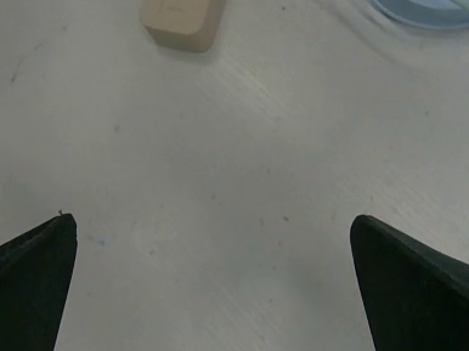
Does forward motion of 10 cm put the gripper's fingertips on the far side of the point level with the beige power strip at pixel (x=181, y=20)? True or false?
Answer: false
Does shifting the gripper rightward move it away from the beige power strip at pixel (x=181, y=20)? True or false?
Answer: true
